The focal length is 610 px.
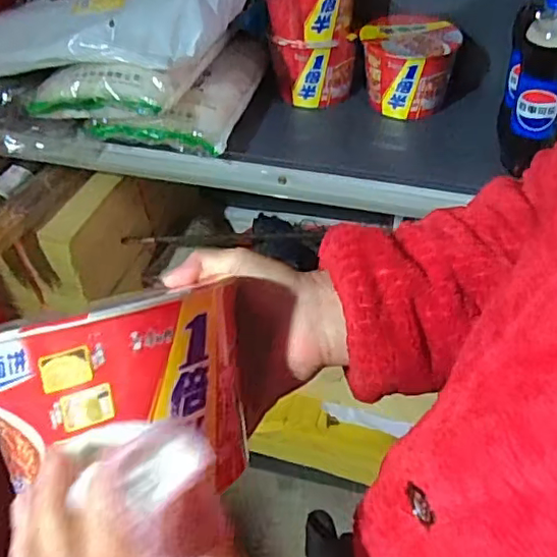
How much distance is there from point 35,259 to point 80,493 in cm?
74.0

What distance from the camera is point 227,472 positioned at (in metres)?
0.34

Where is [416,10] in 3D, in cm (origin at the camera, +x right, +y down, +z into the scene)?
(21.1, -40.9, 87.8)

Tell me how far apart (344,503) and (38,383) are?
1.11m

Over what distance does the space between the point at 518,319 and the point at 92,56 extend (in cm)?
68.4

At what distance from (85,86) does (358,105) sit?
39.4 cm

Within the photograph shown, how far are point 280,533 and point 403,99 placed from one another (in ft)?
2.89

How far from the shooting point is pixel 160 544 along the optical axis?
0.23 m

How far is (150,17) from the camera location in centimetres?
73.7

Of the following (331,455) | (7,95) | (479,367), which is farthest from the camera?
(331,455)

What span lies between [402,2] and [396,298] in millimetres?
681

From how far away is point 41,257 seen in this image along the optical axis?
92.8cm

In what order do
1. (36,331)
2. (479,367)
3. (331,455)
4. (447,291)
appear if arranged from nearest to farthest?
(479,367) → (36,331) → (447,291) → (331,455)

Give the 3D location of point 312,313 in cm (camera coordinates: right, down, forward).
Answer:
(2.1, 2.0, 37.3)

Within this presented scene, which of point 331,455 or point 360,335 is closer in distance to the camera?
point 360,335

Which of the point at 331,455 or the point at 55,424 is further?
the point at 331,455

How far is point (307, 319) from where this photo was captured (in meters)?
0.37

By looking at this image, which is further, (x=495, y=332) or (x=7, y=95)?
(x=7, y=95)

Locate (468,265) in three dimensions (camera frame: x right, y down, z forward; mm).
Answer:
(113, -8, 353)

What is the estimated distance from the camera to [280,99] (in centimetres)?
92.3

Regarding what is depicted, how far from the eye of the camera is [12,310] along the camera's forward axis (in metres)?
1.06

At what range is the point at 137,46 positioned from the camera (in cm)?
74.1

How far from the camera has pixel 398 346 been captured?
0.35m
